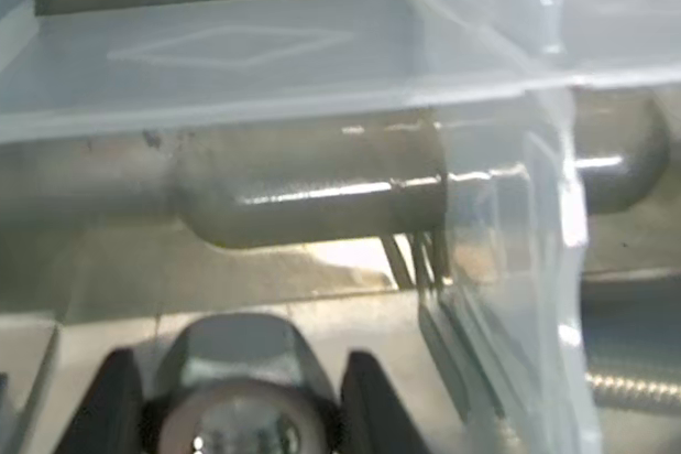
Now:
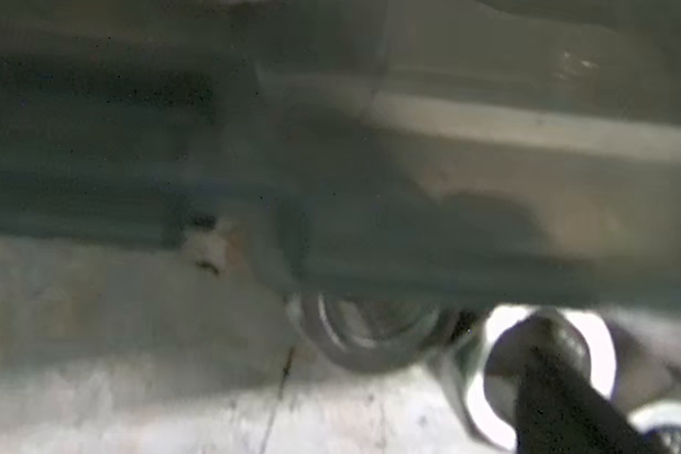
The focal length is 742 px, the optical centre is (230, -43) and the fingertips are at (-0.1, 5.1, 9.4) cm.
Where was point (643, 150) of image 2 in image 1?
[377, 320]
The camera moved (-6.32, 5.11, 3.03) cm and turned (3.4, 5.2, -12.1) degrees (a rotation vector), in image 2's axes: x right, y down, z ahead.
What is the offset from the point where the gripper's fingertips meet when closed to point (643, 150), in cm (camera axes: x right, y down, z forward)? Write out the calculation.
Same point in image 1: (377, 320)
Lens distortion: small
With the camera's turn undone = (377, 320) rotated by (-3.4, -5.2, 12.1) degrees = (227, 389)
Disparity in x = 227 − 643 = -416 px
Pixels from centre = 227 − 230 = -3 px
Depth = (focal length × move right − pixels from centre × move ahead) ÷ disparity = (742 × (-6.32) − (-3) × 3.03) ÷ (-416) = (-4689.44 − (-9.09)) ÷ (-416) = -4680.35 ÷ (-416) = 11.3 cm
Right of the camera ≈ 6.3 cm
Down from the camera ≈ 2.7 cm
From the fingertips = (right, down, depth) − fingertips = (6.3, 2.7, 11.3) − (-0.1, 5.1, 9.4) = (6.4, -2.4, 1.9) cm
Is that point where the fingertips would close? no
